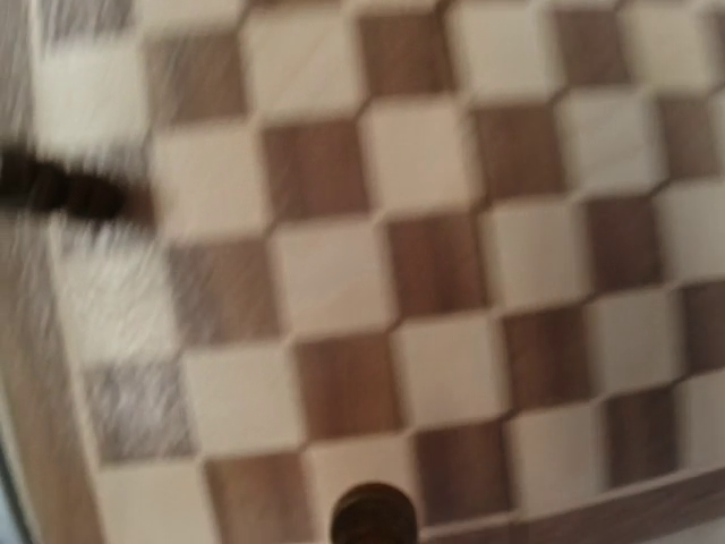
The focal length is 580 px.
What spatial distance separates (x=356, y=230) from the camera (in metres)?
0.153

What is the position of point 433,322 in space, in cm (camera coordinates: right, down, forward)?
(2.1, 1.4, 15.6)

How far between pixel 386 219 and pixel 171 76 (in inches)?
2.76

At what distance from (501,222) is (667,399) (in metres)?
0.077

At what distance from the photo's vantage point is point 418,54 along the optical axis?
0.152m

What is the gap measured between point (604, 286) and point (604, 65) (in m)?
0.065

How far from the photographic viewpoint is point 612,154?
158 millimetres

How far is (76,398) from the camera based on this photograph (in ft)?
0.494

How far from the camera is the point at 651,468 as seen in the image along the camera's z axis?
0.539ft

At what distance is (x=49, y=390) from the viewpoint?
15.0cm

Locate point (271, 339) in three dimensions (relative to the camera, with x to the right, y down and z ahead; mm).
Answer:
(-23, 18, 153)

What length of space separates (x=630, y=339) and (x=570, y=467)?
42 mm

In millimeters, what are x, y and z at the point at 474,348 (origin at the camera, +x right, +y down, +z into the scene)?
(32, 21, 157)

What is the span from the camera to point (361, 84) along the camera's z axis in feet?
0.497

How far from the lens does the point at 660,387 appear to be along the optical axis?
0.163 meters

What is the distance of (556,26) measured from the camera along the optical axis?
0.155 m

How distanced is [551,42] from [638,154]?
42mm

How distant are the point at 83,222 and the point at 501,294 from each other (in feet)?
0.378
